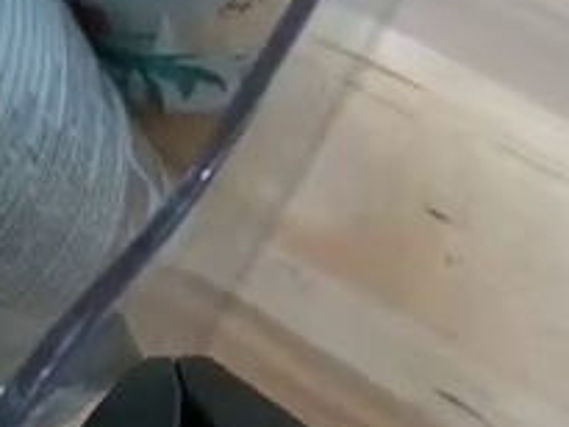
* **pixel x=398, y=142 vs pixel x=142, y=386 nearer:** pixel x=142, y=386
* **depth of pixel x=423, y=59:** 18.0 cm
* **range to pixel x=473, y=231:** 17.2 cm
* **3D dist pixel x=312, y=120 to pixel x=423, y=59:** 2.4 cm
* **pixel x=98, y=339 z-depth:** 16.8 cm
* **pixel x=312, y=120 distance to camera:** 17.8 cm
